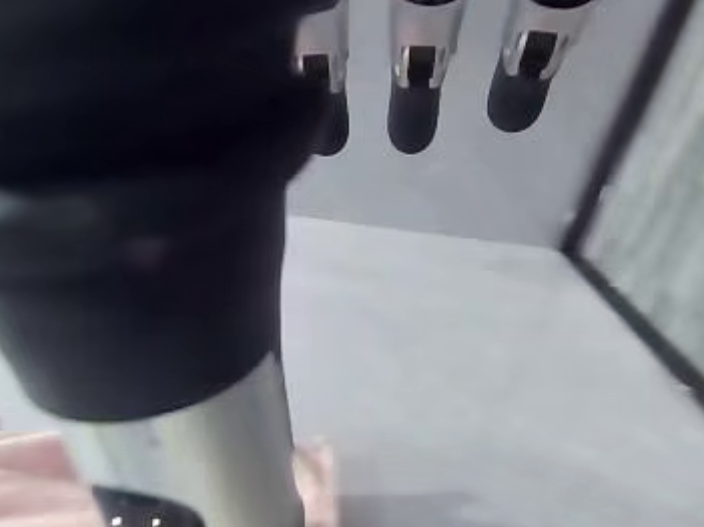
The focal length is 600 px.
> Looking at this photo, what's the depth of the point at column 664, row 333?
Maybe 36.9 inches.
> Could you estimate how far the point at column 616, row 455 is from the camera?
Close to 28.3 inches.
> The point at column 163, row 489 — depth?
It's roughly 4.8 inches from the lens.
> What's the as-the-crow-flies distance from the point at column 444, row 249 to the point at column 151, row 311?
Straight line: 39.8 inches.
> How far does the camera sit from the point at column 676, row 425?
Around 30.4 inches.
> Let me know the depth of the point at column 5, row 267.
Its depth is about 2.2 inches.
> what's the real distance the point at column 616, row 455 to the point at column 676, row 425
roughly 4.4 inches
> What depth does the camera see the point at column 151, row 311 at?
It's about 2.6 inches away.
